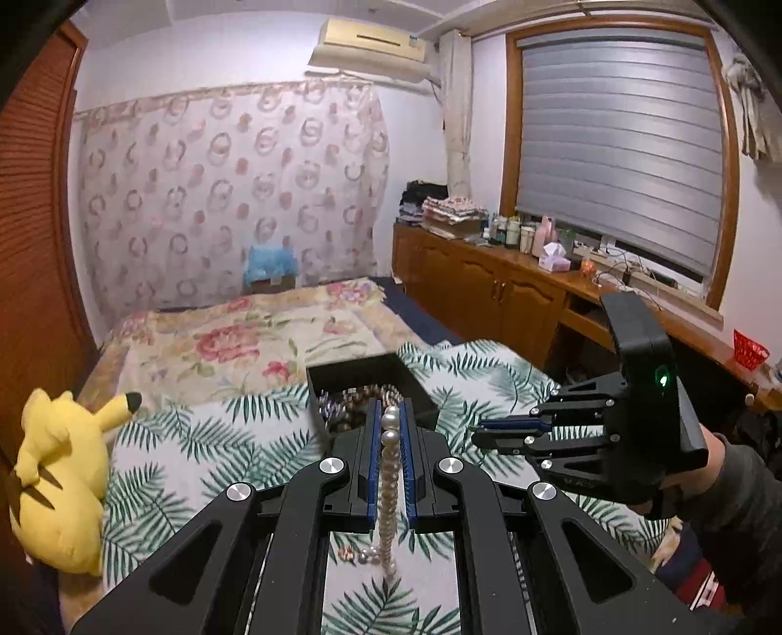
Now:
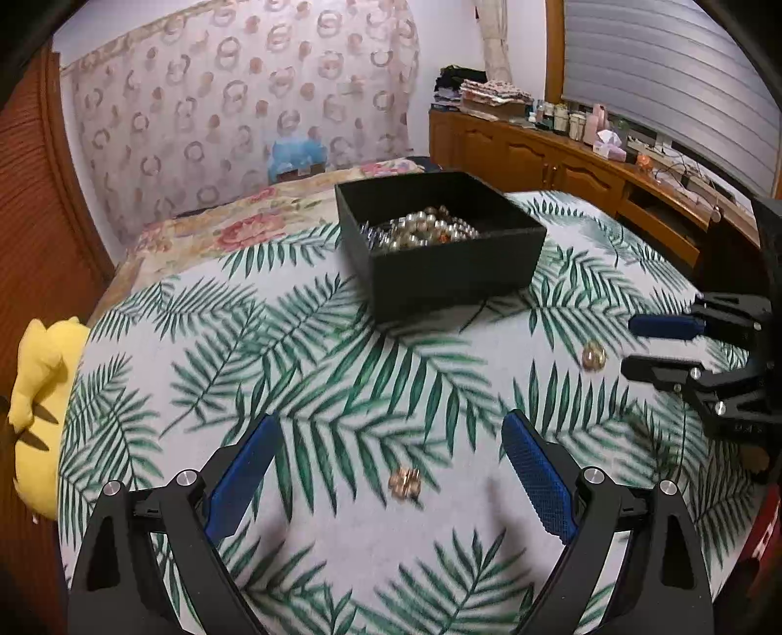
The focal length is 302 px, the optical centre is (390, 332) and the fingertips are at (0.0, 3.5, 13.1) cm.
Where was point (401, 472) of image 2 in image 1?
[344, 548]
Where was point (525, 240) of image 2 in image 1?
[424, 420]
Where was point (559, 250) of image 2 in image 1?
[465, 405]
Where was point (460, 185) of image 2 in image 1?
[394, 363]
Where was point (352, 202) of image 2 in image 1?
[315, 380]
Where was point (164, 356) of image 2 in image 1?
[193, 472]
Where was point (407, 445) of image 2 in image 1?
[348, 535]
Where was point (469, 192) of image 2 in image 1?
[398, 369]
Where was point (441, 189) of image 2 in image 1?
[380, 366]
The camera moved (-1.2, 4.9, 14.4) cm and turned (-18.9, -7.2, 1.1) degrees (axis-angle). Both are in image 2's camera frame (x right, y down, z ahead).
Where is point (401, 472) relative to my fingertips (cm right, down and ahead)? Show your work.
Match in image 1: (344, 548)
Lens distortion: too large to triangulate
Depth ≈ 13.4 cm
Right of the camera ≈ 0.5 cm
Down from the camera ≈ 6.8 cm
From the fingertips = (right, down, depth) - fingertips = (0.5, 6.8, 13.4) - (0.0, 3.5, 13.1) = (0.5, 3.3, 0.3) cm
Is that point where the fingertips would close? no
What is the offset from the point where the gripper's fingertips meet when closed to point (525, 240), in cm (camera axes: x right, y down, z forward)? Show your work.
Match in image 1: (424, 420)
Lens distortion: too large to triangulate
Depth ≈ 18.1 cm
Right of the camera ≈ 9.1 cm
Down from the camera ≈ -6.2 cm
From the fingertips = (right, down, depth) - fingertips = (9.1, -6.2, 18.1) - (0.0, 3.5, 13.1) = (9.1, -9.7, 5.0) cm
Is that point where the fingertips would close? no
